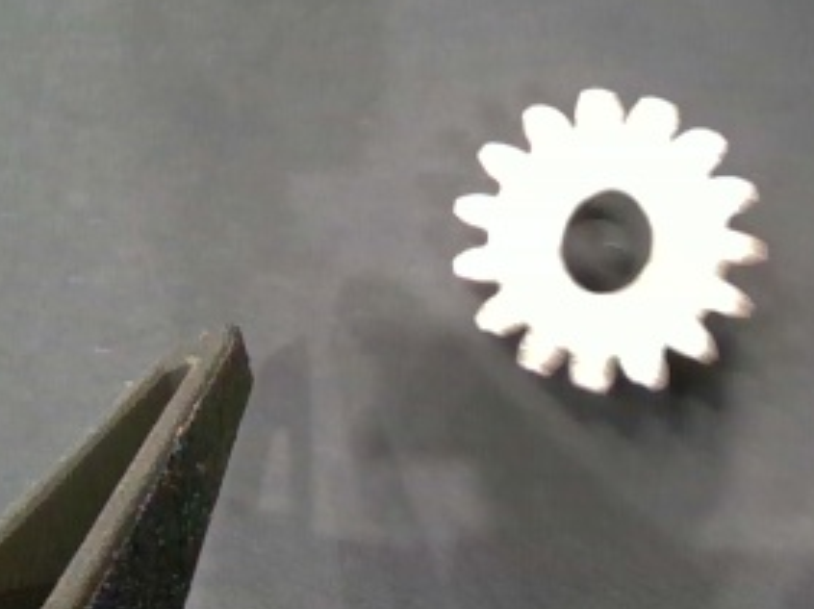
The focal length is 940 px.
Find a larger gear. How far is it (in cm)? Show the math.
Location: (601, 157)
Opposite edges: (569, 358), (656, 98)
Span in the image = √((656 − 569)² + (358 − 98)²) = 274 px
Real span ≈ 3.9 cm
Depth = focal length × real span / span in the image = 940 × 3.9 / 274 = 13.4 cm
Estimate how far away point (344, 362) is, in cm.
15.8
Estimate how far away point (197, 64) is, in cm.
15.3
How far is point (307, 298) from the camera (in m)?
0.157
